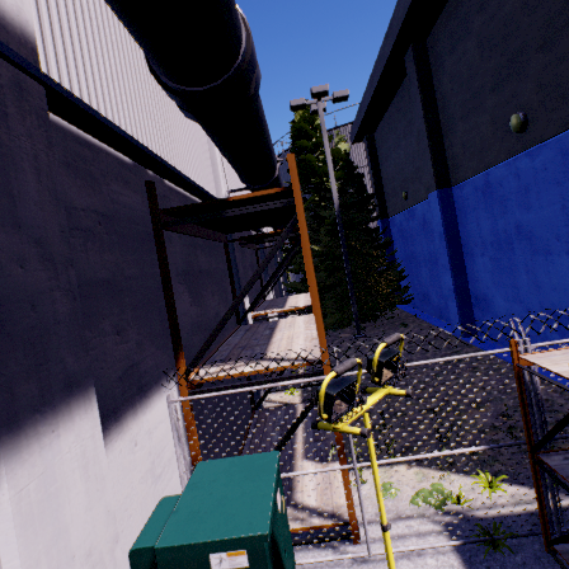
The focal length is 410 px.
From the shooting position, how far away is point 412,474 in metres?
6.42

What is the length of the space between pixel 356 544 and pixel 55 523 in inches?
156

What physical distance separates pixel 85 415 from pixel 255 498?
1.64 m

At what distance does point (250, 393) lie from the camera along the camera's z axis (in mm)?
9671

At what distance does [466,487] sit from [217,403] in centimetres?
391

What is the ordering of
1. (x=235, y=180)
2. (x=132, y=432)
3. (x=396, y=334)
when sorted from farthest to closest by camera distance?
(x=235, y=180)
(x=132, y=432)
(x=396, y=334)

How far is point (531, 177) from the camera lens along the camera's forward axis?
896cm

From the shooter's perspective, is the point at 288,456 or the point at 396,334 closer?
the point at 396,334

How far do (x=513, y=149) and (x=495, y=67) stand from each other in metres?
2.01

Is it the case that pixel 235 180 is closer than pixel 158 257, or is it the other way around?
pixel 158 257

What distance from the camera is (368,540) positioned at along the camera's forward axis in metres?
4.77

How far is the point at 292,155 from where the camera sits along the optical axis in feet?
16.0

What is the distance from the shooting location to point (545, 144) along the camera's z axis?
27.1ft

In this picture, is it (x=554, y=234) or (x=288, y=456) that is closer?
(x=288, y=456)

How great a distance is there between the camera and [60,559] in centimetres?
234

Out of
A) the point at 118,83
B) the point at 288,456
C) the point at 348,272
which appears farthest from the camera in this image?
the point at 348,272

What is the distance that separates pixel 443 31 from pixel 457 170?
414 cm

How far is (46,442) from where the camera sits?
235cm

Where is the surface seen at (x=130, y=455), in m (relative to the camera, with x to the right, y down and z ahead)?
(-1.39, 1.52, 3.73)

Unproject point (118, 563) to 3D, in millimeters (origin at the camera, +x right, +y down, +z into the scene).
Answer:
(-1153, 1919, 2920)

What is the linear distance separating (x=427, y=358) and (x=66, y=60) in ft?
37.8

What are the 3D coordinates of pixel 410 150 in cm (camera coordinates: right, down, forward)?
(535, -575, 1704)

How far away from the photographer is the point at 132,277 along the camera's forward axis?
432 centimetres
